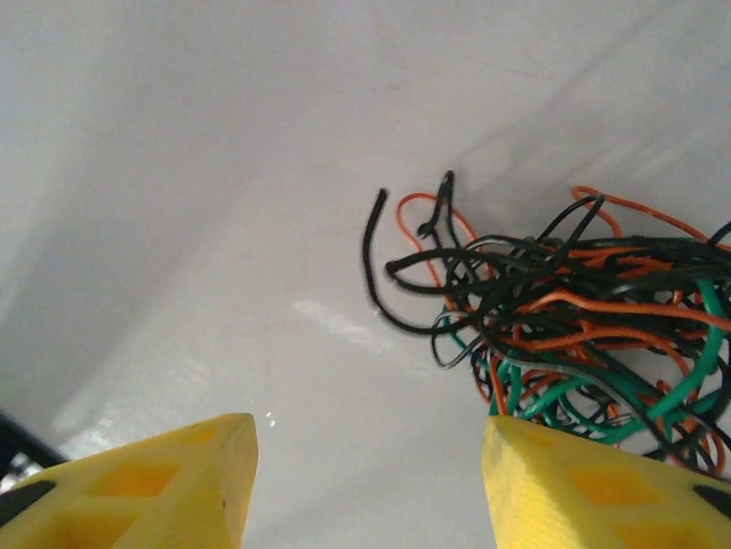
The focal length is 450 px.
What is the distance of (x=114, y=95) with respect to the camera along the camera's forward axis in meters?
0.214

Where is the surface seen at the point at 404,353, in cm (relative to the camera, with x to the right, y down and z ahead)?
(1.7, 3.3, 18.9)

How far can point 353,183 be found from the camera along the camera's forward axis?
0.592 feet

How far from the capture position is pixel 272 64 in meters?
0.181

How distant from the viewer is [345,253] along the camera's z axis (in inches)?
7.42

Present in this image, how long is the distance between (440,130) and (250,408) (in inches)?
6.30

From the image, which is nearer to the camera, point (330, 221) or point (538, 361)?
point (538, 361)

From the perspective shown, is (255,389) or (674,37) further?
(255,389)

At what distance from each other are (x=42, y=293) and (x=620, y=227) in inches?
11.90

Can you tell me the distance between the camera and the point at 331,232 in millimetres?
188

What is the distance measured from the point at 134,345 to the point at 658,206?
253 mm

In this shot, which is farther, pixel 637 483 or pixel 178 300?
pixel 178 300

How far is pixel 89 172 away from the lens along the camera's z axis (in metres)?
0.230

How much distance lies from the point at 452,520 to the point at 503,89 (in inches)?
7.05

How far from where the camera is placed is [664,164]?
0.141 m

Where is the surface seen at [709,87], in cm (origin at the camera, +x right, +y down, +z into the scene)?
(10.4, -5.6, 13.3)

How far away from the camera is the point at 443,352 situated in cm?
18.2

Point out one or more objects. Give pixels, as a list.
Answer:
- cables (571, 321)
